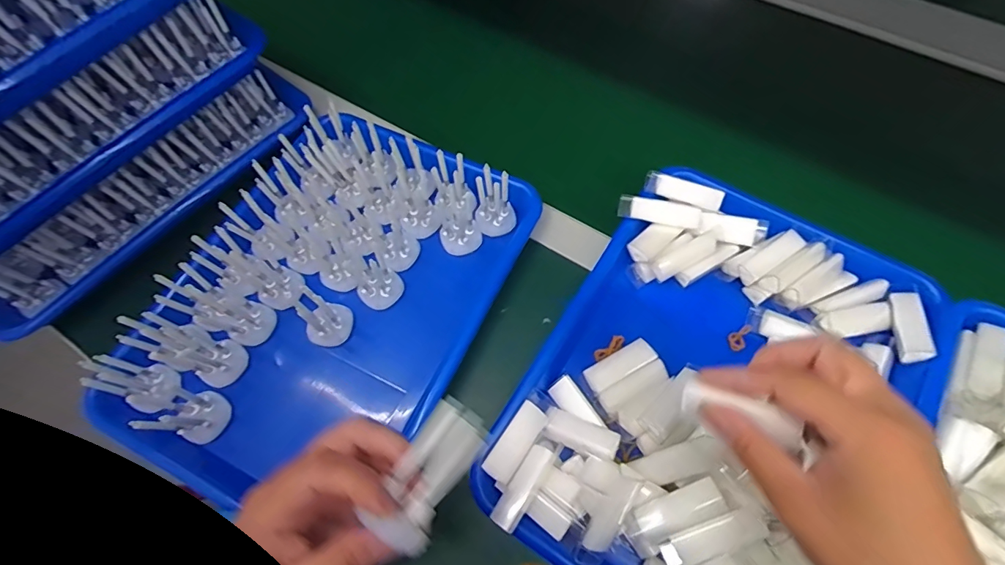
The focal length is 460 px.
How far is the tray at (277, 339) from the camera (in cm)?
37.8
